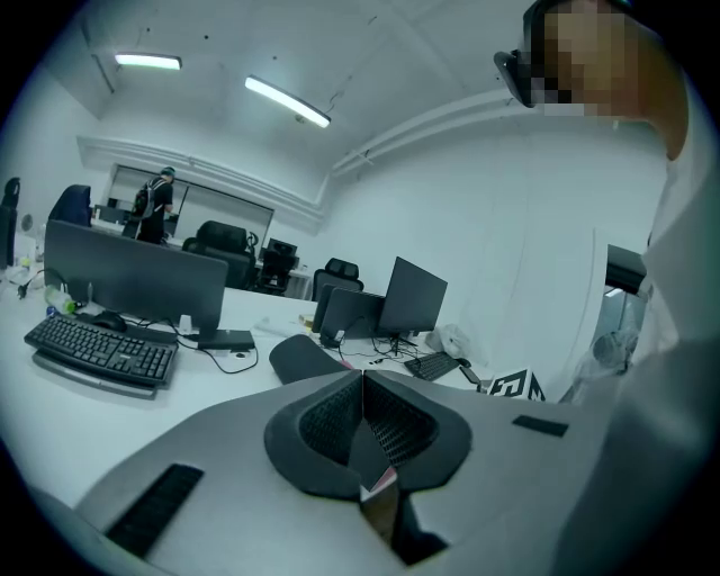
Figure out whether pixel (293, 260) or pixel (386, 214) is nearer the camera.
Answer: Pixel (386, 214).
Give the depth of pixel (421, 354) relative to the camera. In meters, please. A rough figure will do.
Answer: 0.9 m.
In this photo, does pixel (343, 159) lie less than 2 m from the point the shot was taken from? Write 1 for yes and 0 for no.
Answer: 0
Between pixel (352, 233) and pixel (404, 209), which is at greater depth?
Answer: Pixel (352, 233).
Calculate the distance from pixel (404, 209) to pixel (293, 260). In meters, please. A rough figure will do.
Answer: 1.8 m.
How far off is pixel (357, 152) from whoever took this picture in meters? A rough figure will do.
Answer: 2.1 m.
